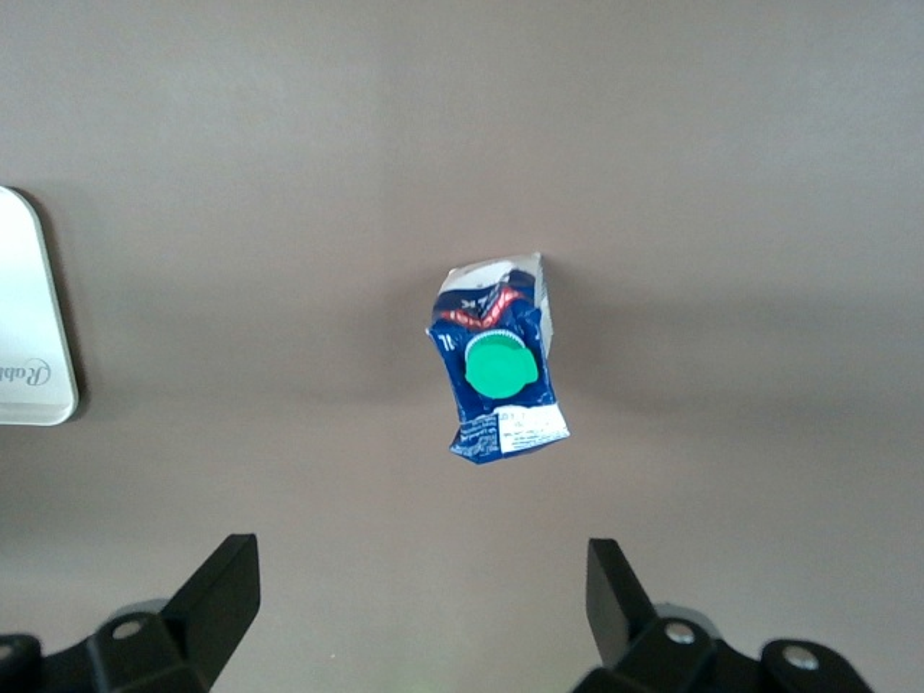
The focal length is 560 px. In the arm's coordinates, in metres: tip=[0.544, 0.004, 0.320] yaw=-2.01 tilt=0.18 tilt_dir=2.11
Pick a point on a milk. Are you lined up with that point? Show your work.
Milk: at (498, 380)
Spot straight below the gripper: (465, 408)
Error right in the picture ≈ 0.017 m
Error up in the picture ≈ 0.016 m
Picture right, in the arm's axes = (cos(yaw), sin(yaw)) = (cos(-2.01), sin(-2.01)) = (-0.425, -0.905)
Picture up, in the arm's axes = (-sin(yaw), cos(yaw)) = (0.905, -0.425)
Move = error right × picture right + error up × picture up = 0.017 × (-0.425, -0.905) + 0.016 × (0.905, -0.425) = (0.007, -0.022) m
Goal = tip + move = (0.544, 0.004) + (0.007, -0.022) = (0.551, -0.018) m
Distance to move = √(0.007² + (-0.022)²) = 0.023 m
Lined up (within 0.02 m)? 0.023 ≥ 0.02, so no
